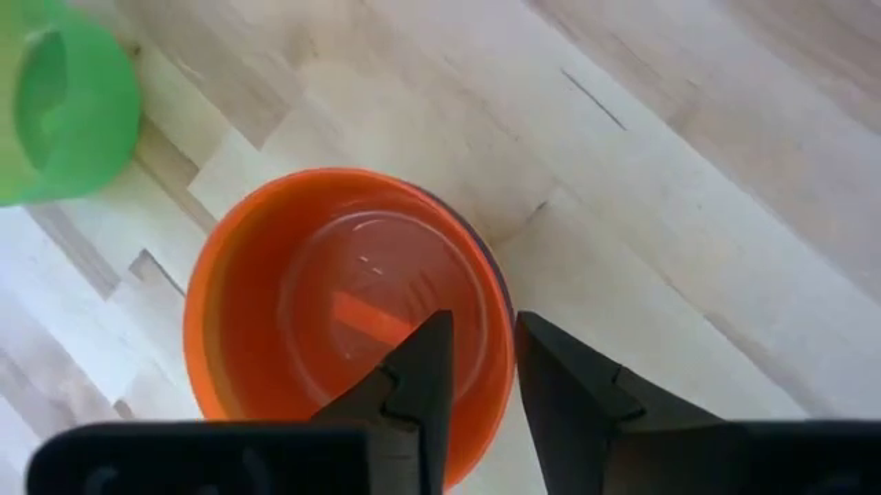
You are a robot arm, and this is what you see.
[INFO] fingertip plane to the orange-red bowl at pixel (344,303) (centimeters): 6.3
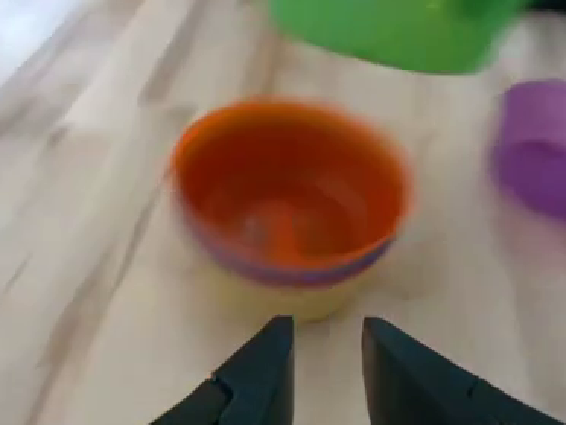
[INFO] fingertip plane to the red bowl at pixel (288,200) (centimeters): 21.2
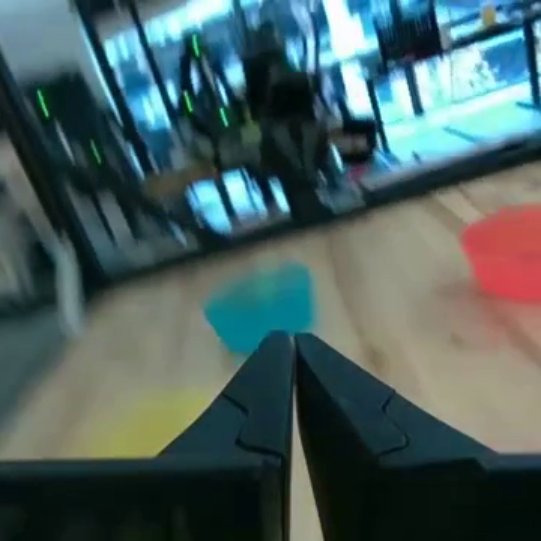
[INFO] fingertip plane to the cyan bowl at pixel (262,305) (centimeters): 33.4
